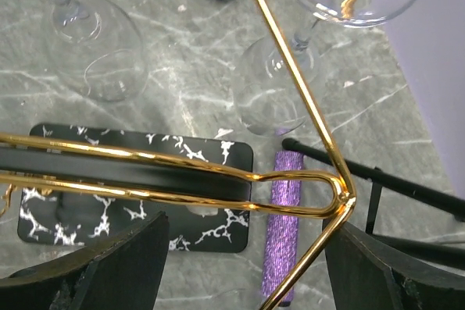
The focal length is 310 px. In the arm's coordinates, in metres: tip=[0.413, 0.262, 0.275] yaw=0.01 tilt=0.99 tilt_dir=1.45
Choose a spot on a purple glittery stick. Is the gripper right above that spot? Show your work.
Purple glittery stick: at (280, 255)
Where the gripper would land: (218, 216)
Offset right in the image ≈ 0.074 m
Offset up in the image ≈ -0.048 m
Image right, in the arm's axes = (cos(yaw), sin(yaw)) = (cos(0.01), sin(0.01)) = (1.000, 0.010)
Image up, in the arm's axes = (-sin(yaw), cos(yaw)) = (-0.010, 1.000)
Move = offset right × image right + offset up × image up = 0.074 × (1.000, 0.010) + (-0.048) × (-0.010, 1.000) = (0.074, -0.047) m
Goal = tip + move = (0.413, 0.262) + (0.074, -0.047) = (0.487, 0.215) m
Distance to move = √(0.074² + (-0.047)²) = 0.088 m
Lined up (within 0.02 m)? 0.088 ≥ 0.02, so no
